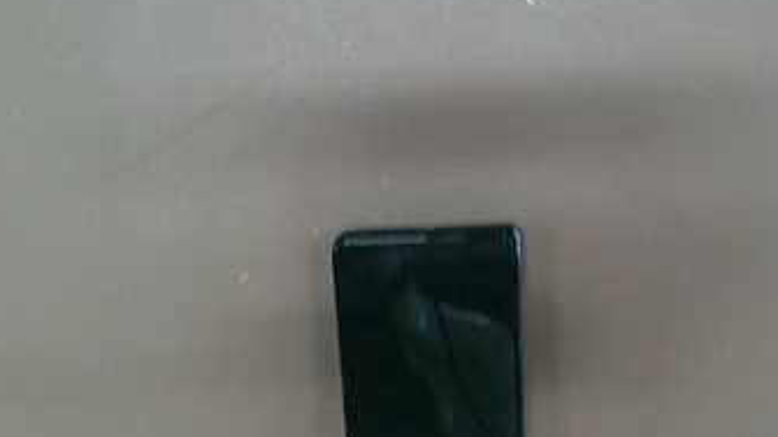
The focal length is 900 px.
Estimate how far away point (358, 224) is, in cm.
34.8
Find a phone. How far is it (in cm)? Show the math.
Pixel: (423, 296)
Opposite edges: (345, 412), (521, 408)
Apparent size = sqrt((521 - 345)**2 + (412 - 408)**2) = 176 px
True size ~ 6.9 cm
Distance = focal length * true size / apparent size = 900 * 6.9 / 176 = 35.3 cm
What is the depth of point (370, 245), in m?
0.334
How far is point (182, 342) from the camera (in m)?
0.359
